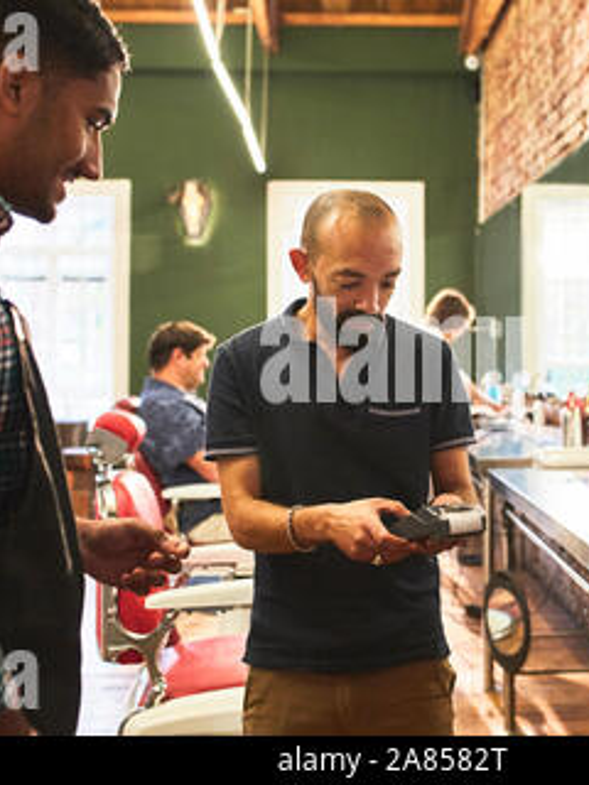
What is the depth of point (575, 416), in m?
3.941
